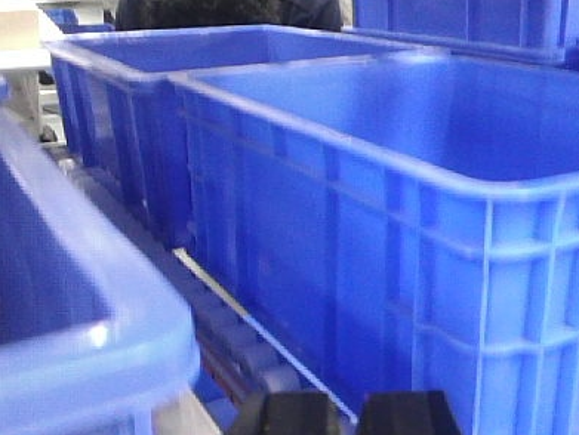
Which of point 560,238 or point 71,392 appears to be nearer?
point 71,392

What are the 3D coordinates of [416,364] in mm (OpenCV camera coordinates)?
(63, 73, 362)

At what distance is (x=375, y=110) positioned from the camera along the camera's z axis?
71.7 centimetres

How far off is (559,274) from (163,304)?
0.677ft

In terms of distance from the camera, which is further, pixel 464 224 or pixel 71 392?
pixel 464 224

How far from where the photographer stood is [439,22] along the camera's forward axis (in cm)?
95.9

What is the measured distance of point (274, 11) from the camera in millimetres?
1189

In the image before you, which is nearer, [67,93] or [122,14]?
[67,93]

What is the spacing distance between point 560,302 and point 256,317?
258 millimetres

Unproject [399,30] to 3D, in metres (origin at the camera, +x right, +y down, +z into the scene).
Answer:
(0.153, -0.262, 1.027)

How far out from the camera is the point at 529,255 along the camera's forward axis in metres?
0.309

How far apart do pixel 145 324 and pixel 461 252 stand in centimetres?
17.1

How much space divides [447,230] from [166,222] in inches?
15.24

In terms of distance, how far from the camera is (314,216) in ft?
1.418

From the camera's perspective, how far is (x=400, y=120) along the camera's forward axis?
2.406 feet

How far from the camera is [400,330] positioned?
37.4 centimetres

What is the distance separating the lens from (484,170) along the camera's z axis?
2.384 ft

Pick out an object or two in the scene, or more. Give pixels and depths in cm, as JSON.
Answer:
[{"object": "blue bin", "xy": [501, 246], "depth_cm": 30.8}]
